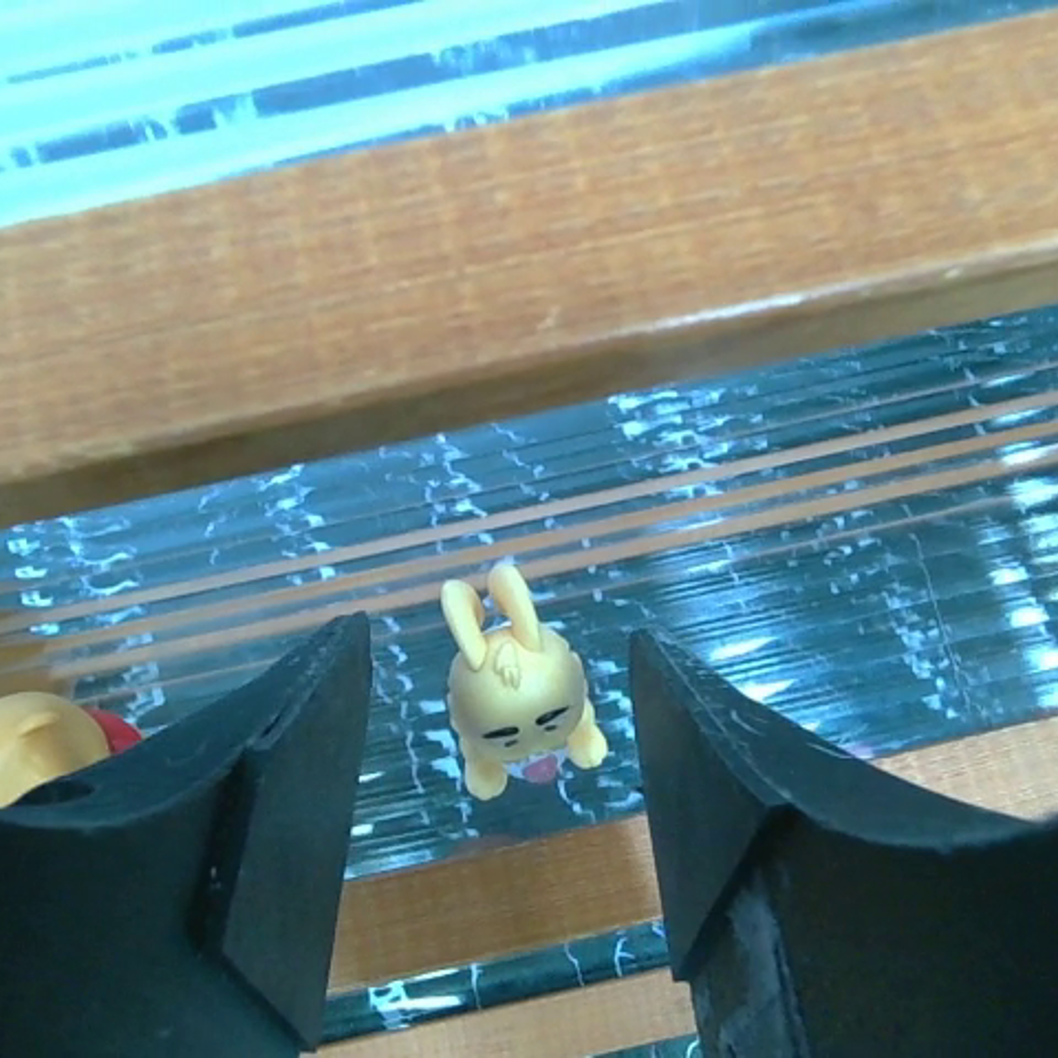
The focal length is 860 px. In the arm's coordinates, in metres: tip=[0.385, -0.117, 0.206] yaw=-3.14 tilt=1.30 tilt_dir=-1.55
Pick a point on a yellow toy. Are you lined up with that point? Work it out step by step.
Yellow toy: pixel (519, 704)
Going straight down, the gripper lands at: (503, 648)
Offset right in the image ≈ 0.003 m
Offset up in the image ≈ -0.011 m
Image right, in the arm's axes = (cos(yaw), sin(yaw)) = (cos(-3.14), sin(-3.14)) = (-1.000, -0.002)
Image up, in the arm's axes = (-sin(yaw), cos(yaw)) = (0.002, -1.000)
Move = offset right · image right + offset up · image up = 0.003 · (-1.000, -0.002) + (-0.011) · (0.002, -1.000) = (-0.003, 0.011) m
Goal = tip + move = (0.385, -0.117) + (-0.003, 0.011) = (0.382, -0.106) m
Distance to move = √((-0.003)² + 0.011²) = 0.011 m
Lined up (within 0.02 m)? 0.011 < 0.02, so yes
